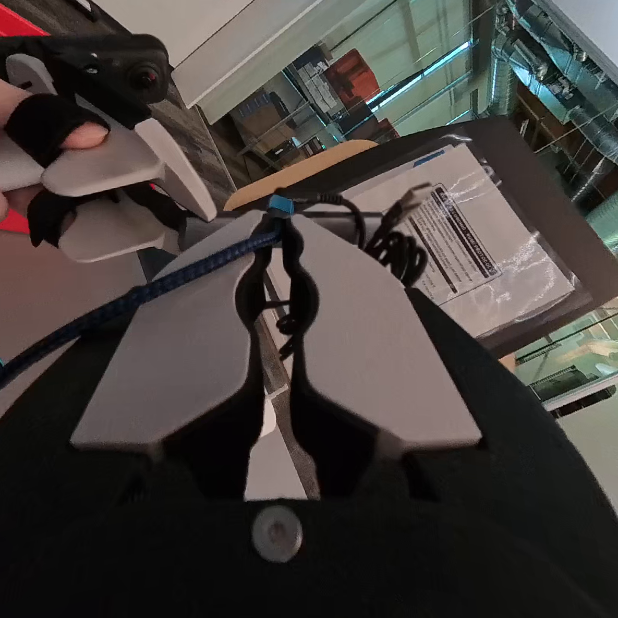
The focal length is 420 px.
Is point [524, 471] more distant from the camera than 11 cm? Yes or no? No.
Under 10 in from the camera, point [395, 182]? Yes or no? No.
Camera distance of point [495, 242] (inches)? That's 19 in.
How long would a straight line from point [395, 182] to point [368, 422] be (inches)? Around 19 in.
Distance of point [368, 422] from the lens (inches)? 3 in, roughly.
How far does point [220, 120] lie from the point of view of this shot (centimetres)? It's roughly 381 cm from the lens.
